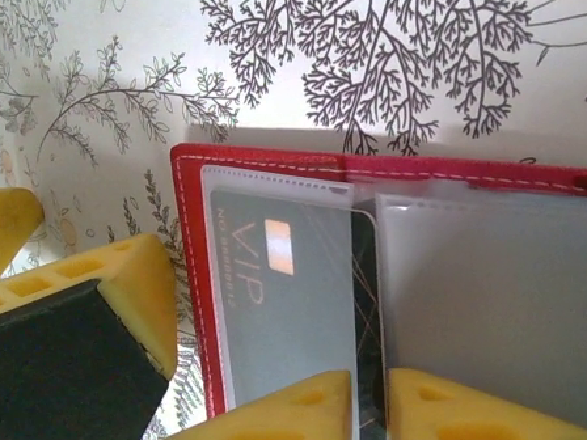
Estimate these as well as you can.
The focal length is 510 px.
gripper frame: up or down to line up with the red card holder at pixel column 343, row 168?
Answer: up
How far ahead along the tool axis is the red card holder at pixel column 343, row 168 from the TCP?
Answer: approx. 0.029 metres
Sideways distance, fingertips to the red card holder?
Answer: left by 0.005 metres
